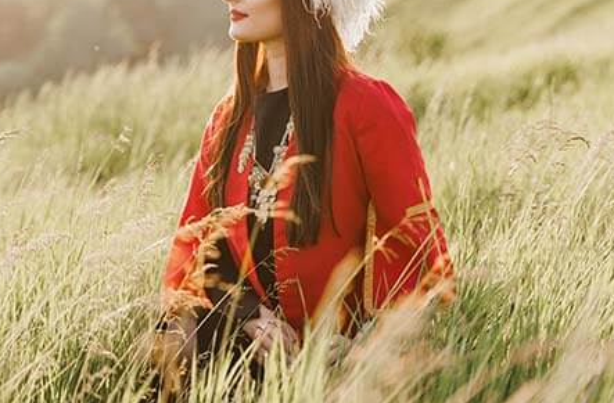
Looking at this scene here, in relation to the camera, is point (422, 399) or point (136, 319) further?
point (136, 319)

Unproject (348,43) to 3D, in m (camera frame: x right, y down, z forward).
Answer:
(0.12, -0.44, 2.95)

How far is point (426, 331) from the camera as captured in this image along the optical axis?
2399 mm

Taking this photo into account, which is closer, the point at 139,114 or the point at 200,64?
the point at 139,114

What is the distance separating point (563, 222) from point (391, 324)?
3.87ft

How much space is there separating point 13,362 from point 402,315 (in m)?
0.91

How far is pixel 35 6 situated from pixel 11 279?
42445mm

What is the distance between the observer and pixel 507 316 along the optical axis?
8.32ft

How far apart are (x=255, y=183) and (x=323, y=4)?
52 cm

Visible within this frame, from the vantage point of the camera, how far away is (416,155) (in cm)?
272

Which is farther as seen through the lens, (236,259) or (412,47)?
(412,47)

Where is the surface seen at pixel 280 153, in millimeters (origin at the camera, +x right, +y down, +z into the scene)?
(-71, -130, 2815)

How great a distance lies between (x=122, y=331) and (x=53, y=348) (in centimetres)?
47

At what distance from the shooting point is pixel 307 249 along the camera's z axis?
275 cm

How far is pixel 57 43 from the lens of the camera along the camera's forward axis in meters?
38.2

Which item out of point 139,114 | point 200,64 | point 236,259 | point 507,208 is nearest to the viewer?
point 236,259

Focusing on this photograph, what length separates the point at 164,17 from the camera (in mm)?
43125

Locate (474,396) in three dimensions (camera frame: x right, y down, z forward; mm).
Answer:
(333, 389, 2130)

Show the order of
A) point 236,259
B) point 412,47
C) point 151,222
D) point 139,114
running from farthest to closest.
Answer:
point 412,47 → point 139,114 → point 236,259 → point 151,222

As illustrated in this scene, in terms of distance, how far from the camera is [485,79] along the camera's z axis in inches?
352

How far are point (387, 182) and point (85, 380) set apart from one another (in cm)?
89

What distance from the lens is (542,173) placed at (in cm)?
389

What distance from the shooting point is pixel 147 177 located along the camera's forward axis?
3216 mm
